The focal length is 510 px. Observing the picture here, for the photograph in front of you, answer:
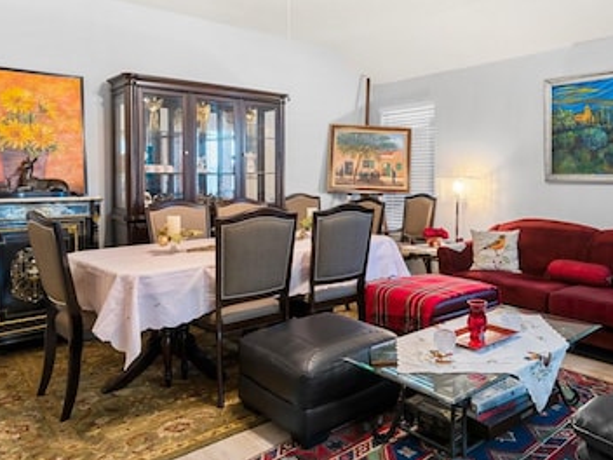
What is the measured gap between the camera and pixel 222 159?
195 inches

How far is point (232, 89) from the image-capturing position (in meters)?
4.84

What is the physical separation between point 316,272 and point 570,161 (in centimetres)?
258

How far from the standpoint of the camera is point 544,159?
14.6 feet

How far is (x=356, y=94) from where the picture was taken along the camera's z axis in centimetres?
627

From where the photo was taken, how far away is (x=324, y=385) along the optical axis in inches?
99.9

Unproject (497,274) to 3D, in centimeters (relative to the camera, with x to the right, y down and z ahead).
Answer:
(160, 37, 413)

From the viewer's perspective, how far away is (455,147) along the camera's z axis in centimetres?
529

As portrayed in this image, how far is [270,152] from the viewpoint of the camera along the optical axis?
523 cm

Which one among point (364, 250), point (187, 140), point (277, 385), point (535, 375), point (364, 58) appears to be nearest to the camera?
point (535, 375)

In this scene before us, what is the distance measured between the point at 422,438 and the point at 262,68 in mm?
4207

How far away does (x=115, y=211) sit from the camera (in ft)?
15.4

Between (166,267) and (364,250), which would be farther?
(364,250)

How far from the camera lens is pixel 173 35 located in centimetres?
491

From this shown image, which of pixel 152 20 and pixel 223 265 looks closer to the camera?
pixel 223 265

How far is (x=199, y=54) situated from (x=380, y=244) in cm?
267

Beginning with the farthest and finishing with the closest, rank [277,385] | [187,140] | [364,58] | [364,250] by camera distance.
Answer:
[364,58], [187,140], [364,250], [277,385]

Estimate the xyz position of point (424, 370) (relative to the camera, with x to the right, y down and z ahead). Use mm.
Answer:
(533, 619, 2298)

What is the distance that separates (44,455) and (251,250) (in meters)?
1.28

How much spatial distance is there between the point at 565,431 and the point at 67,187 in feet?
13.0

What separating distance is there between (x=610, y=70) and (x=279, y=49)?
3.39 m

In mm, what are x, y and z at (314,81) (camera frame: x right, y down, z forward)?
(105, -1747, 5895)

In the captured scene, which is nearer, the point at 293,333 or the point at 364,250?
the point at 293,333
